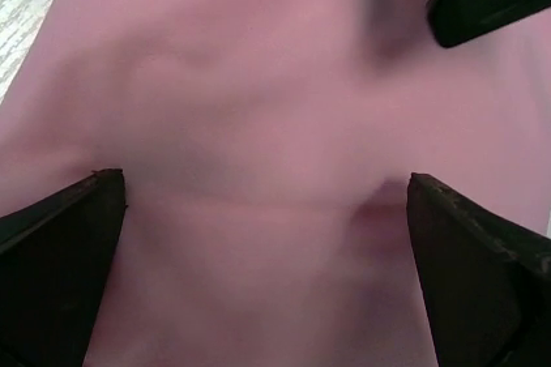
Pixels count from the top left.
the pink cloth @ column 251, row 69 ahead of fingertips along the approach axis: 27 millimeters.
